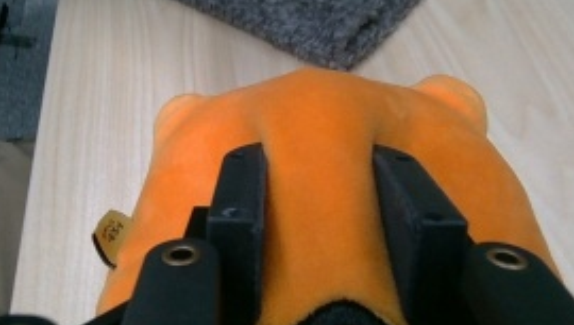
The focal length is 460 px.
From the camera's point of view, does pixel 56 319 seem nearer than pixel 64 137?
Yes

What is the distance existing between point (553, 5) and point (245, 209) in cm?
27.5

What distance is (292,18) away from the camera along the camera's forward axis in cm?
24.6

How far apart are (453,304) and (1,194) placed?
30.4cm

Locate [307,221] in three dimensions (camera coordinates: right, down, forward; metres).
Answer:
(0.003, 0.010, 0.081)

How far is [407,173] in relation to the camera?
8.5cm

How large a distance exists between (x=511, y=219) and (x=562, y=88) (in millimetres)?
180

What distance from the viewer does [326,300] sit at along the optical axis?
0.07m

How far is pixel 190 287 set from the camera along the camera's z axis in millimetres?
60

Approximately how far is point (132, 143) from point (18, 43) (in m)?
1.23

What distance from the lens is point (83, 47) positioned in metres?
0.26

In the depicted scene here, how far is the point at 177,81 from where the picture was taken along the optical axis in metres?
0.25

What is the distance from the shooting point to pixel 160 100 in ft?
0.79

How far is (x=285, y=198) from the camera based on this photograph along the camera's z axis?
3.38 inches

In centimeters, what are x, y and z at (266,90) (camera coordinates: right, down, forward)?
(-0.6, -2.0, 12.9)

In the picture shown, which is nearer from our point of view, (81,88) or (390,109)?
(390,109)

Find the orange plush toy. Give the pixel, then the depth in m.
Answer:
[330,179], 0.088 m

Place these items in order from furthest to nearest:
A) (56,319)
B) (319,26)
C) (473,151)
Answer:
(319,26)
(56,319)
(473,151)
